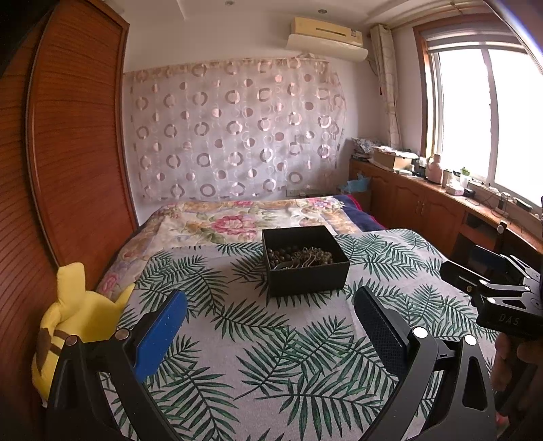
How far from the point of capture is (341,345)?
233 mm

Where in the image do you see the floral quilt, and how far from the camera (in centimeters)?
(238, 221), 125.8 centimeters

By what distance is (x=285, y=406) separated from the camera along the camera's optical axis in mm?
165

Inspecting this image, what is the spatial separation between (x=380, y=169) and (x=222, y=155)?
60.69 inches

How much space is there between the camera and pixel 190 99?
64.69 inches

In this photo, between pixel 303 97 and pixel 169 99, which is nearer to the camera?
pixel 169 99

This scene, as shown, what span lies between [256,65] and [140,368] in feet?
7.518

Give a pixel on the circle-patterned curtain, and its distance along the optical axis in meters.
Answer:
(234, 132), 1.884 meters

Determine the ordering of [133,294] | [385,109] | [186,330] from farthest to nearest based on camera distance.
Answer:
[385,109]
[133,294]
[186,330]

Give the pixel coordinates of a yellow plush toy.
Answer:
[75, 326]

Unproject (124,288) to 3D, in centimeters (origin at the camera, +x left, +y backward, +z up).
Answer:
(53.9, -60.4, -21.1)

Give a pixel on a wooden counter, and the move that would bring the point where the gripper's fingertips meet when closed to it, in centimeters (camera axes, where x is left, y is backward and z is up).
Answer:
(441,204), offset (-117.2, -94.5, 21.9)

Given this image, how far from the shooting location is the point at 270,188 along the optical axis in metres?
2.210

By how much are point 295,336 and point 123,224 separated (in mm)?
1216

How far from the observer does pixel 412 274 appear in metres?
0.341

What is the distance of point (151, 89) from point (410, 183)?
8.371 feet

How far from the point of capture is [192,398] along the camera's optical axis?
166 millimetres

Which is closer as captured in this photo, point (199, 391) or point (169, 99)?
point (199, 391)

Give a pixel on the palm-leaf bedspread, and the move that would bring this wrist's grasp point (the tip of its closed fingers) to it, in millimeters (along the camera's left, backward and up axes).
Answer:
[272, 339], offset (-1, -118, -109)

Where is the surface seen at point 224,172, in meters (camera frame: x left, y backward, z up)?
(0.475, -2.039, 0.599)

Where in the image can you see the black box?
[305, 263]

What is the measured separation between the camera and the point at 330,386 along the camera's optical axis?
0.602ft

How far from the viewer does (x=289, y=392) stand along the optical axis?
18.1 centimetres
